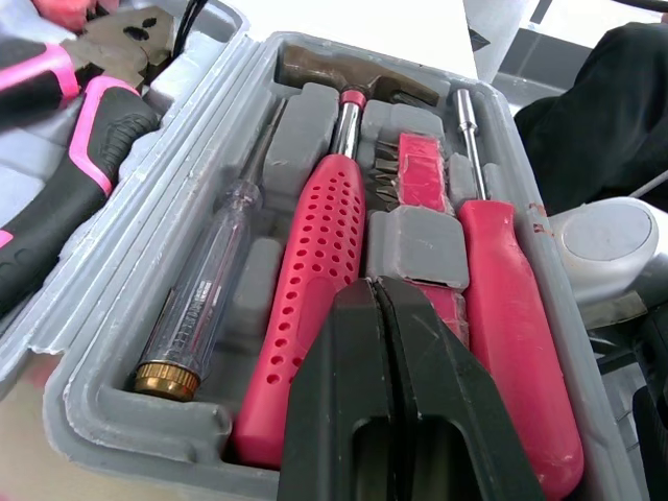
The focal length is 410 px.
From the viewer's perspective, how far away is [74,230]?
0.104m

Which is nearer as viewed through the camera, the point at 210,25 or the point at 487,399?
the point at 487,399

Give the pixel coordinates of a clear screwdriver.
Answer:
(204, 292)

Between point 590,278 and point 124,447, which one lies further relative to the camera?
point 590,278

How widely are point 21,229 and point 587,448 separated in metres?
0.138

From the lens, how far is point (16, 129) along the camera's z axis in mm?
119

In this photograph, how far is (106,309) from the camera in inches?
3.50

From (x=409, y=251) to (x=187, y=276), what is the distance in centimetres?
6.0

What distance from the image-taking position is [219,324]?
0.324 ft

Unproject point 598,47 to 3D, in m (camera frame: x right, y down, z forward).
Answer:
(0.362, -0.280, 0.567)

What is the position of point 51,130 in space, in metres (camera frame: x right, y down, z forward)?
(-0.084, -0.035, 0.120)

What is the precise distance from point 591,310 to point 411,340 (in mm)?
252

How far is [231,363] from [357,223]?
0.174ft

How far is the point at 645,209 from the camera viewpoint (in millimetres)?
265

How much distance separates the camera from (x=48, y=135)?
0.119m

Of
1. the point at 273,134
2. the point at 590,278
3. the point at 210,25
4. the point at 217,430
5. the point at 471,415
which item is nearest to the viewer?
the point at 471,415

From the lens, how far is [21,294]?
94 millimetres

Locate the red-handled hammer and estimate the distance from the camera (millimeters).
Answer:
[313, 270], 105 millimeters

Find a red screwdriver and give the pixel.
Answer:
(513, 313)

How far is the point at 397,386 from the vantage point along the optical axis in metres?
0.063
